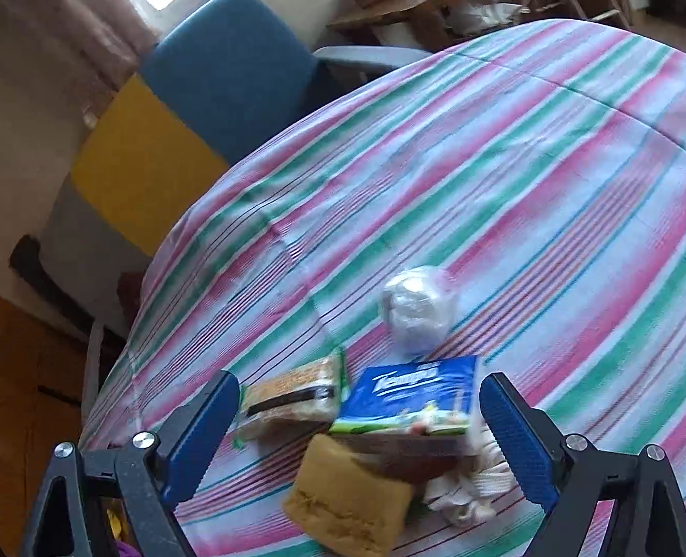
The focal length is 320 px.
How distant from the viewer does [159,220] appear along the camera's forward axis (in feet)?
2.651

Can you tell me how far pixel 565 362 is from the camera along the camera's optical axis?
5.46 inches

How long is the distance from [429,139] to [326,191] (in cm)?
12.1

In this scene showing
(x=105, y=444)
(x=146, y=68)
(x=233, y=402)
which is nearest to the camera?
(x=233, y=402)

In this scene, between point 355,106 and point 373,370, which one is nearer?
point 373,370

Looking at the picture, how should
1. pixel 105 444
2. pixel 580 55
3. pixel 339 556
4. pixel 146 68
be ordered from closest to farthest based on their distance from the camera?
1. pixel 339 556
2. pixel 580 55
3. pixel 105 444
4. pixel 146 68

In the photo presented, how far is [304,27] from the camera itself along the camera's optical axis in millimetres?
861

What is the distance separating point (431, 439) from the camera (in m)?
0.126

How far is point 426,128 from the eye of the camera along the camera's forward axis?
0.968 ft

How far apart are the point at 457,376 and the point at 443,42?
79.4 cm

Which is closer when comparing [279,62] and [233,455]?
[233,455]

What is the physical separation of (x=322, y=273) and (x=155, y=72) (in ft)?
2.634

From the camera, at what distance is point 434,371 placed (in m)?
0.157

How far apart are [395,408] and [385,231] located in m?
0.155

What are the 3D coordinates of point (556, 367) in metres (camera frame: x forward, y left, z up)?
(0.141, -0.116, -0.049)

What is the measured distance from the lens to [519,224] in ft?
0.638

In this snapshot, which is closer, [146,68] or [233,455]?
[233,455]

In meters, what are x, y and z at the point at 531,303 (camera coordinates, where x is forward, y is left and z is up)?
(0.167, -0.113, -0.015)

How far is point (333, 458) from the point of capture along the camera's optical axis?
6.11 inches

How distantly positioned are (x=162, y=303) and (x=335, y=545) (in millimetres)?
394

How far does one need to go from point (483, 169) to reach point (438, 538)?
0.265 meters

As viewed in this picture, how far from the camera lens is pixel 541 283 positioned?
0.168 m

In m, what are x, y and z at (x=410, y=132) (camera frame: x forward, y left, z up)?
(0.305, -0.069, 0.154)
